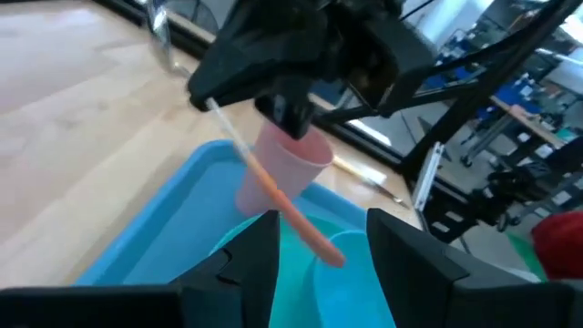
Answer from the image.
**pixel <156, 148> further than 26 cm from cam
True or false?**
True.

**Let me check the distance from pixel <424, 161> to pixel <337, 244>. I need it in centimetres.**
approx 47.2 cm

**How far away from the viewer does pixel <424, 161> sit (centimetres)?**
Roughly 65.8 cm.

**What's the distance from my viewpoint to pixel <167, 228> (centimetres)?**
Its depth is about 28.2 cm.

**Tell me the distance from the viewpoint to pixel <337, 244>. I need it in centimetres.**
Its depth is about 26.7 cm.

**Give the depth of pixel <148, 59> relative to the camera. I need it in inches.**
The camera is 19.6 in from pixel <148, 59>.

